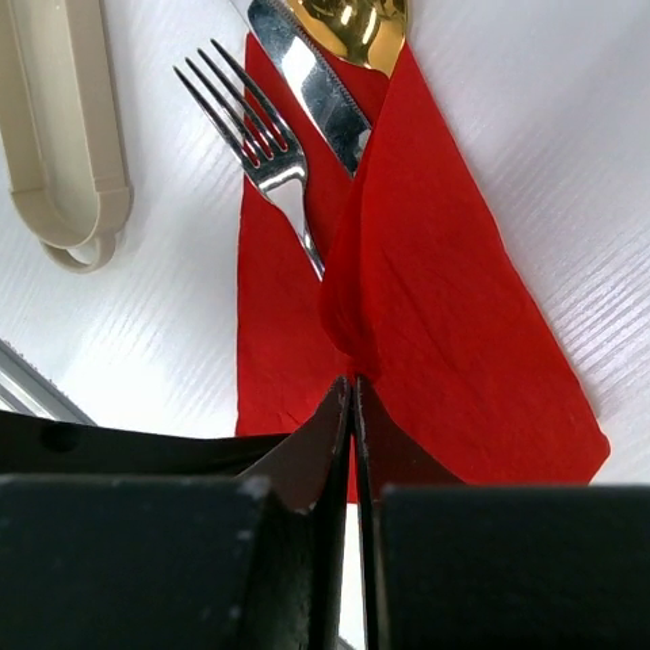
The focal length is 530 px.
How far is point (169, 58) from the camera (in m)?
0.211
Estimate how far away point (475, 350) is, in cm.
21.8
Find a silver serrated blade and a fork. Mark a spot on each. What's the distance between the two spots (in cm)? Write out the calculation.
Silver serrated blade: pixel (313, 81), depth ~ 19.7 cm
Fork: pixel (271, 156), depth ~ 21.3 cm
Gap in the image plane ~ 2.9 cm
Depth gap = 21.3 - 19.7 = 1.6 cm
Straight-line distance = sqrt(gap in the image plane**2 + depth gap**2) = sqrt(2.9**2 + 1.6**2) = 3.3 cm
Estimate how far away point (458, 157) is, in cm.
19.3
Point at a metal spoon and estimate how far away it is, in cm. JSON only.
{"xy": [362, 33], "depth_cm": 18.6}
